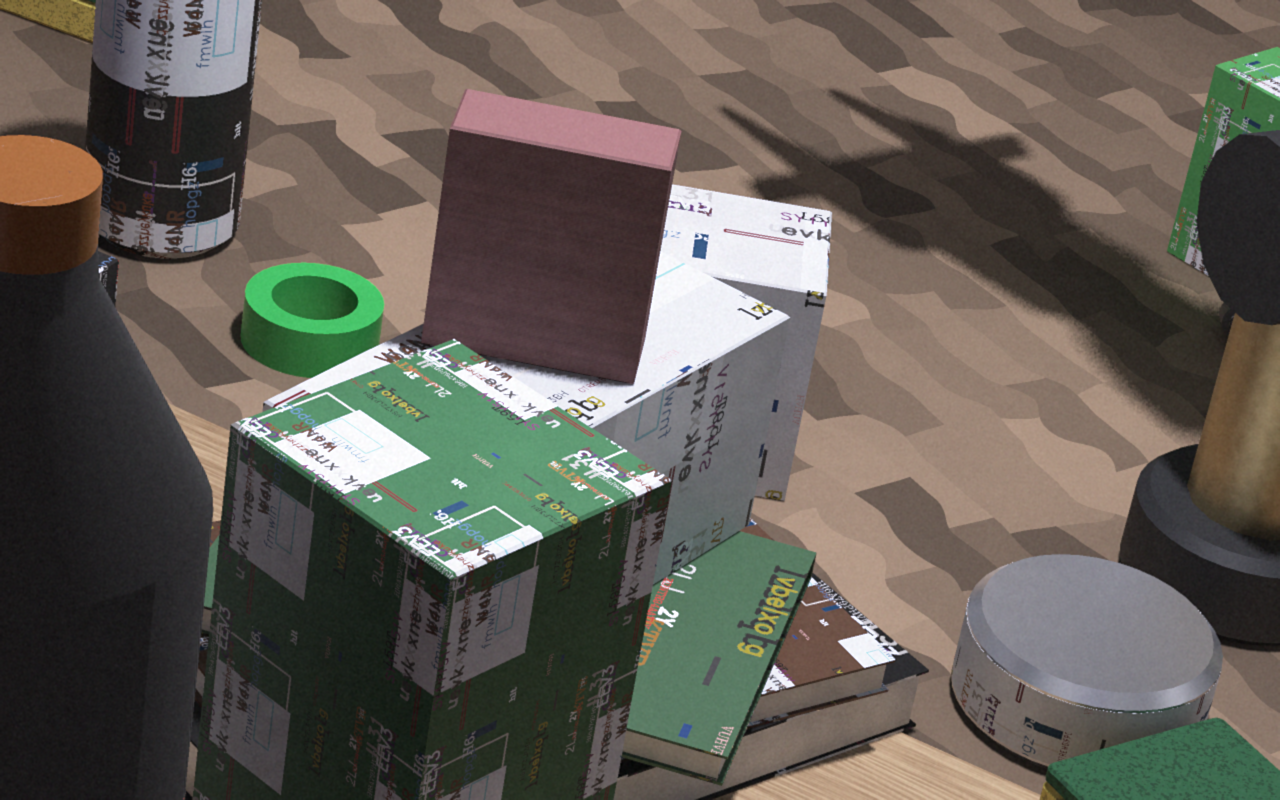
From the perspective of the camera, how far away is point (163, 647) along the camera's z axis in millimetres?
725

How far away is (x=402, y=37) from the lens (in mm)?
1484

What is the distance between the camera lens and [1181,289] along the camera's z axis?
54.78 inches

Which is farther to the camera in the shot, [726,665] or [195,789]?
[726,665]

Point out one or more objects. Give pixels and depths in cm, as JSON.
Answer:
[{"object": "box", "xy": [549, 235], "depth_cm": 98.8}]

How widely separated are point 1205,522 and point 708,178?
12.69 inches

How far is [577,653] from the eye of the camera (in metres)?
0.818

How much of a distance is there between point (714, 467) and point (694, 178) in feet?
1.198

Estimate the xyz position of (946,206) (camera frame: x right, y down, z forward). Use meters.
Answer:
(0.128, -0.081, 1.423)

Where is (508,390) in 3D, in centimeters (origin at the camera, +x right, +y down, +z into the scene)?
(-3.2, -0.2, 83.6)

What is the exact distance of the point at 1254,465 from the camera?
1.156 meters

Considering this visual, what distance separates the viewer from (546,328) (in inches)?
39.53

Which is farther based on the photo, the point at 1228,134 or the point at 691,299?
the point at 1228,134

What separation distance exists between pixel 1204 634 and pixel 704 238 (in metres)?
0.222

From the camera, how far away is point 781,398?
1186 millimetres

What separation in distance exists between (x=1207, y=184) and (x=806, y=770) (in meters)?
0.242

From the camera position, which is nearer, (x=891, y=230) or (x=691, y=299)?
(x=691, y=299)

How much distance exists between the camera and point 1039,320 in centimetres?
135.1
